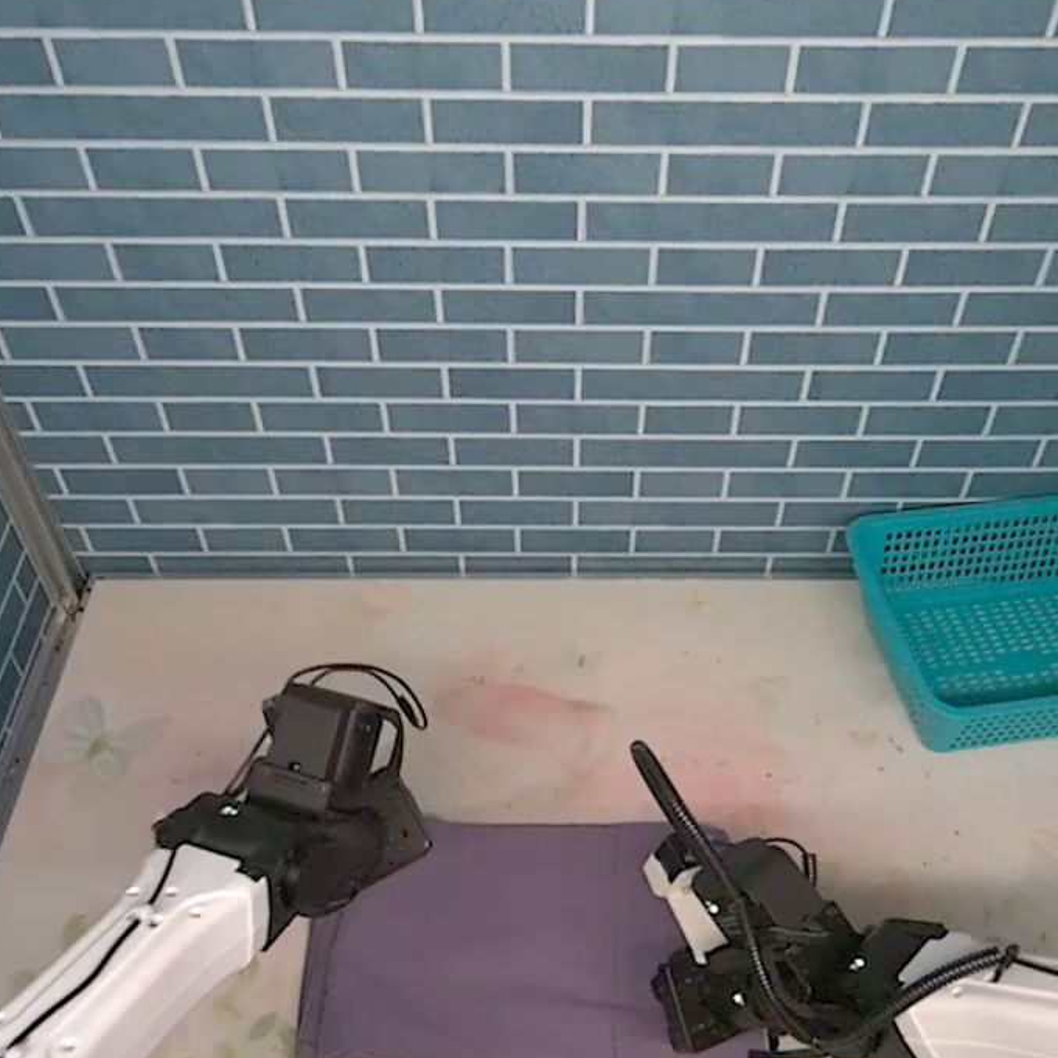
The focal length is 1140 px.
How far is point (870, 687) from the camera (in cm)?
115.7
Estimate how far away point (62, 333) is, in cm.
104.0
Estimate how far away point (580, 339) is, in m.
1.040
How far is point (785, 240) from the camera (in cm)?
97.2
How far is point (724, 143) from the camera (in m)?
0.907
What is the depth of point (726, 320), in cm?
102.7
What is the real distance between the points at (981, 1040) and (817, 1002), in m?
0.102
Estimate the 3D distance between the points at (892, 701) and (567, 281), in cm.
51.2
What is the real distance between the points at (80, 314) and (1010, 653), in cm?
95.5
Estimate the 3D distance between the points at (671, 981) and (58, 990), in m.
0.424
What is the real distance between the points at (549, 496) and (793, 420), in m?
0.257
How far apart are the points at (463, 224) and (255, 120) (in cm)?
17.8
